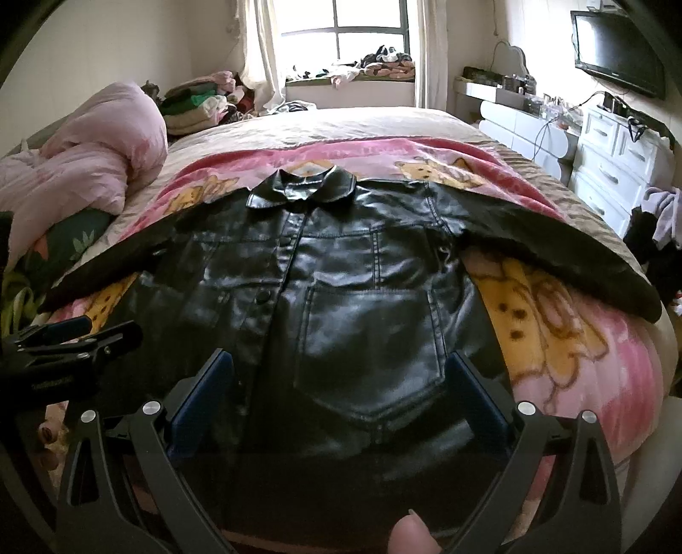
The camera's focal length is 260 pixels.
- The bed at (341, 124) nearer to the lens than the spot at pixel (229, 334)?
[A] No [B] Yes
- [A]
- Depth reading at the large patch pocket at (371, 341)?
[A] 449 mm [B] 224 mm [C] 636 mm [D] 317 mm
- [B]
- Judging from the image, how far is the bed at (341, 124) from the spot at pixel (229, 334)?
[A] 656 mm [B] 1095 mm [C] 235 mm [D] 393 mm
- [B]
- What distance separates the spot at pixel (511, 365) from the camera?
[A] 89 mm [B] 851 mm [C] 401 mm [D] 189 mm
- [D]
- I need the actual distance from the spot at pixel (454, 309) to the large patch pocket at (371, 341), not the on-screen one.
[A] 238 mm [B] 145 mm [C] 88 mm [D] 54 mm
- [C]
- I want to know how far the spot at pixel (241, 354) is from the spot at pixel (511, 365).
[A] 246 mm [B] 104 mm [C] 160 mm [D] 379 mm
- [A]
- Assess if the spot at pixel (177, 150) is at a larger distance from the camera than the spot at pixel (498, 281).
[A] No [B] Yes
- [B]
